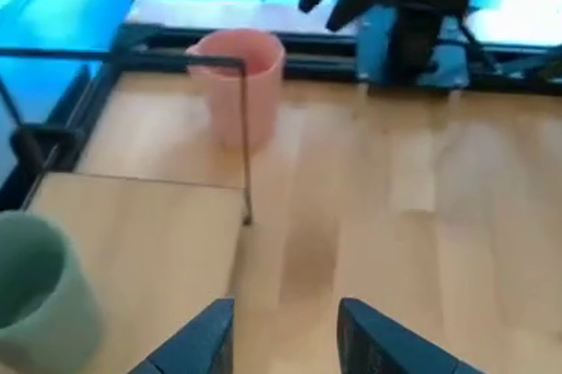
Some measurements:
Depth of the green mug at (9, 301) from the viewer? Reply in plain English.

That's 34.8 centimetres.

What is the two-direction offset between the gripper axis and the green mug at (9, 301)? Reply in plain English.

The gripper should go 17.6 centimetres left and 11.1 centimetres down.

